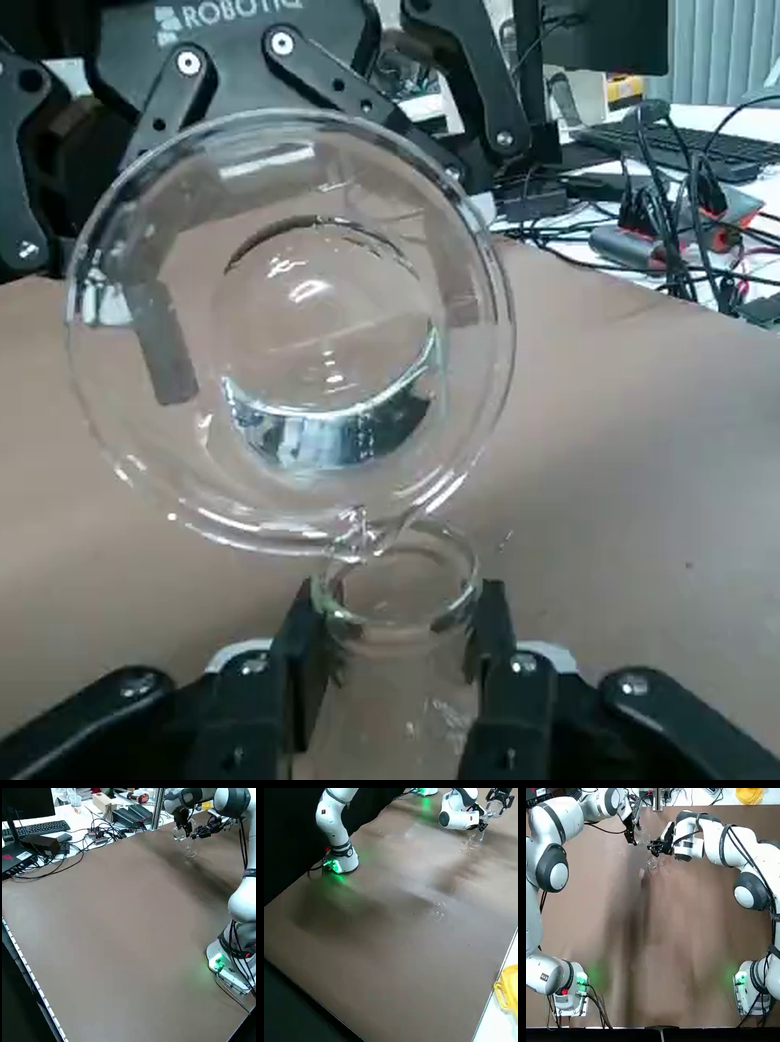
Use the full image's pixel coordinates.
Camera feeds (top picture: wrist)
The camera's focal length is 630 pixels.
For this image, is the point at <242, 247> less than 0.12 meters away from the camera?
1: Yes
2: No
2
Nearer to camera: the point at <375, 444>, or the flask located at <408, 610>?
1: the point at <375, 444>
2: the flask located at <408, 610>
2
What depth would a depth sensor at the camera report for the point at <356, 132>?
1: 0.270 meters
2: 0.165 meters
2
